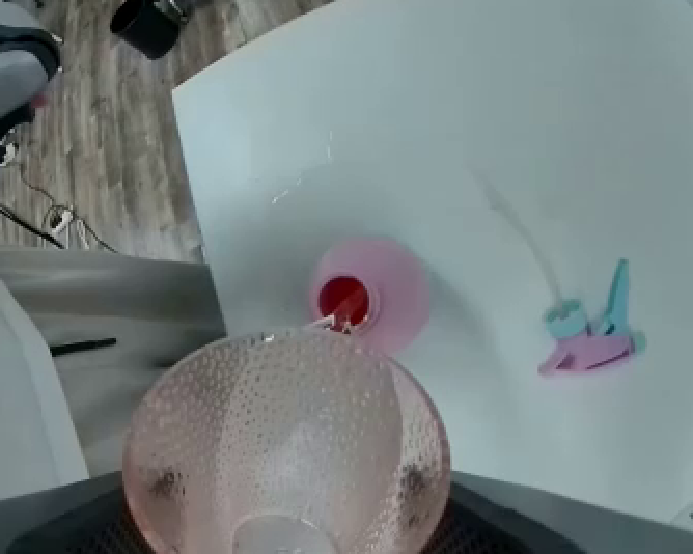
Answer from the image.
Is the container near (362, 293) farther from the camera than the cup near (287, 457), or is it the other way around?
I'd go with the container.

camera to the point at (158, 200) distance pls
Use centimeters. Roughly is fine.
124 cm.

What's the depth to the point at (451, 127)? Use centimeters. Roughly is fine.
Maybe 26 cm.

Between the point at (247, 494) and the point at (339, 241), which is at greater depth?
The point at (339, 241) is more distant.

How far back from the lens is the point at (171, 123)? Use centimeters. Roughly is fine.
It's 124 cm away.

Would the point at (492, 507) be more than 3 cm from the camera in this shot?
Yep

